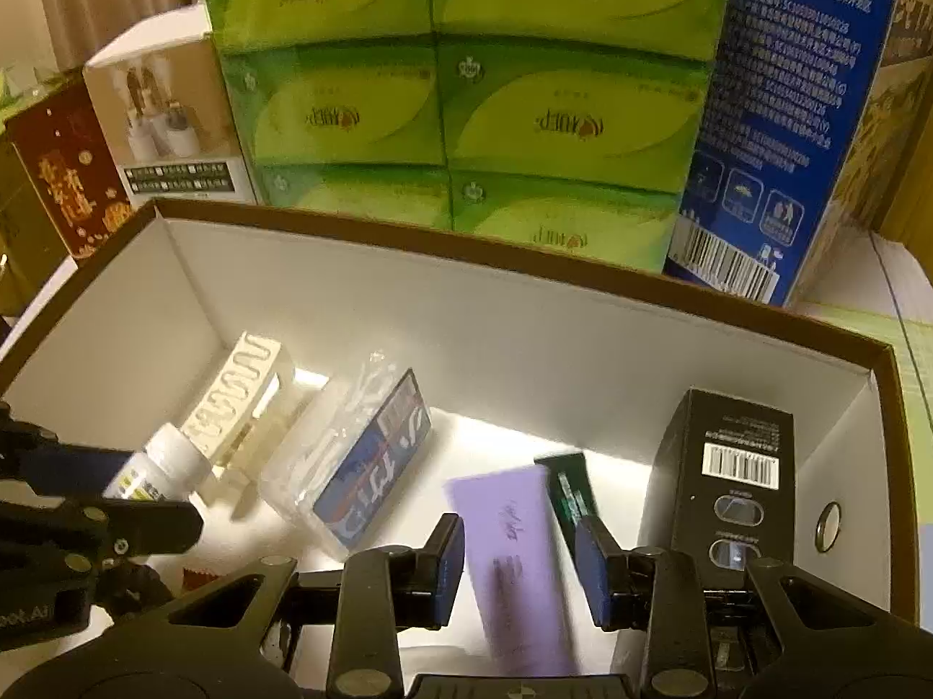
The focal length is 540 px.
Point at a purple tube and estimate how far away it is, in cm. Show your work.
Pixel: (514, 513)
Edges: (471, 583), (558, 568)
Size in pixels = √((558 − 471)² + (583 − 568)²) = 88 px
Real size ≈ 3.8 cm
Depth = focal length × real size / size in pixels = 540 × 3.8 / 88 = 23.3 cm
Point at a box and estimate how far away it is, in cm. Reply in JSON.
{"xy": [449, 238], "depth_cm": 18.9}
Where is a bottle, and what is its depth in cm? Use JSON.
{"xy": [168, 455], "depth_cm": 15.3}
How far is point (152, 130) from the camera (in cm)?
26.6
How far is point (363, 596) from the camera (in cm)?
8.0
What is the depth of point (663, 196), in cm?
27.4
